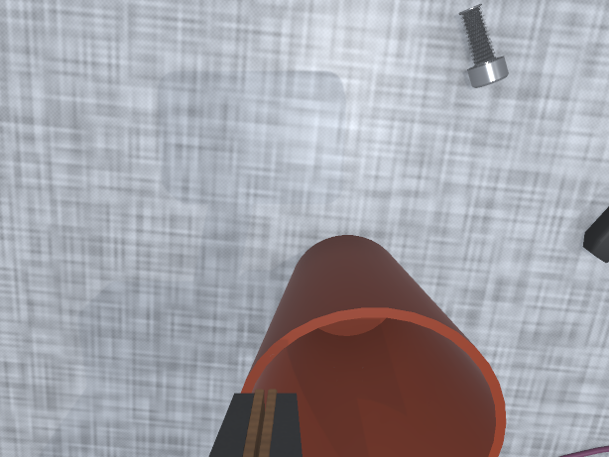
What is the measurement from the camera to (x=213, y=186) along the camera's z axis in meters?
0.23

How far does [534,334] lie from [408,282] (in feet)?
0.40

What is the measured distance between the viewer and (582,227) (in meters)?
0.24

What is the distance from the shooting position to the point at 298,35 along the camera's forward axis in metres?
0.21

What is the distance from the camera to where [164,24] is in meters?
0.21

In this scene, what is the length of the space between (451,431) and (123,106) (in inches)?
7.60

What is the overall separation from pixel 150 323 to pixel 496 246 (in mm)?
181

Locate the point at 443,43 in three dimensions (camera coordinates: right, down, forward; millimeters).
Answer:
(62, -82, 214)

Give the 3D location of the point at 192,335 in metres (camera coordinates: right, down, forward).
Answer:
(-0.059, 0.057, 0.257)

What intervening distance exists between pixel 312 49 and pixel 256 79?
0.03 m

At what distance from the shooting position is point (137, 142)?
0.23 m

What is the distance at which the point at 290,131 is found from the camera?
0.23 m

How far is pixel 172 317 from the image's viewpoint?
25.4 cm

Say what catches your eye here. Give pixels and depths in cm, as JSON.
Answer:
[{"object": "bolt", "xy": [481, 51], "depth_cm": 20.3}, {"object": "cup", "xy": [379, 378], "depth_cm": 21.7}]

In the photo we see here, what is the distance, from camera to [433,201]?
0.768ft
